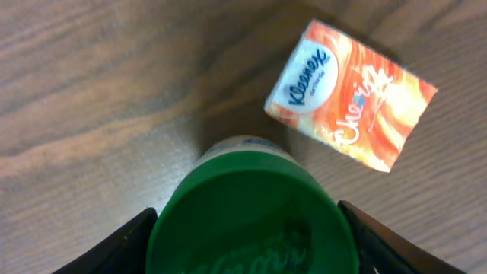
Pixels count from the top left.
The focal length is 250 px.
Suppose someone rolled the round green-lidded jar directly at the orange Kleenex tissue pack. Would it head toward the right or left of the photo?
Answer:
right
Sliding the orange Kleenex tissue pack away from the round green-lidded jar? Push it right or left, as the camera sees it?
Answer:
right
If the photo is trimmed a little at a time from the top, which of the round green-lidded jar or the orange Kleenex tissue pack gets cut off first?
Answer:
the orange Kleenex tissue pack
